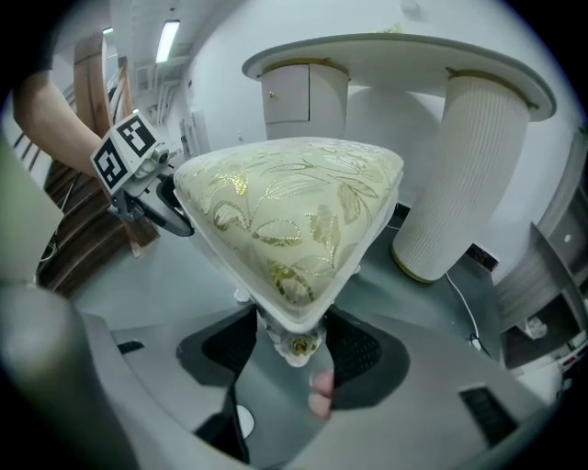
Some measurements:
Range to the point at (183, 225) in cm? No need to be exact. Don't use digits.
eighteen centimetres
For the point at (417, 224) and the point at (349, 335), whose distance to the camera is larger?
the point at (417, 224)
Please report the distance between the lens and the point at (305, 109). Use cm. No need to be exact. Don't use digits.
forty-six centimetres
